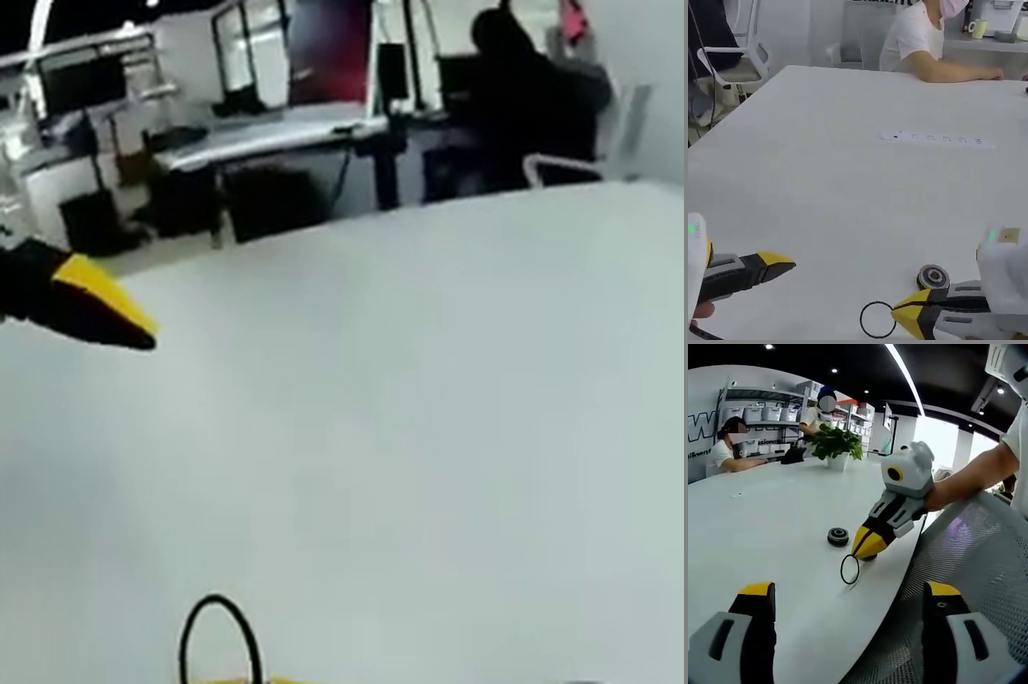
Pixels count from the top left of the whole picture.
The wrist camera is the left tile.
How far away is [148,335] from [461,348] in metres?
0.206

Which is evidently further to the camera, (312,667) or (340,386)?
(340,386)

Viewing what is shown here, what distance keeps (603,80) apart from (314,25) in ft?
5.859

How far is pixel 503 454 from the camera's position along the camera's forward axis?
24.1cm

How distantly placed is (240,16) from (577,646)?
18.303ft

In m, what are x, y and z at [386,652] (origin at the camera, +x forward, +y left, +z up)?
(0.152, -0.017, -0.097)

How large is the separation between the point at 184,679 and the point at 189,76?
5.633m

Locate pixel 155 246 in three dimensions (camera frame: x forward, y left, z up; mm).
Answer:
(3448, 1222, 668)

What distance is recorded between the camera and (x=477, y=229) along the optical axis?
0.593m

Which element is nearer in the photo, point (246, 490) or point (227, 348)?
point (246, 490)

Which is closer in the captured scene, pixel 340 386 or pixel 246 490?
pixel 246 490

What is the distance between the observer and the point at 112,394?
12.06 inches

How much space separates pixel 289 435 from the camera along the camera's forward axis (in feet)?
0.856

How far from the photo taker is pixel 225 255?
21.82 inches

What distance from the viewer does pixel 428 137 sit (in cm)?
199.7

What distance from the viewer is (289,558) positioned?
0.622 ft

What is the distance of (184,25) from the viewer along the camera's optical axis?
4.666m
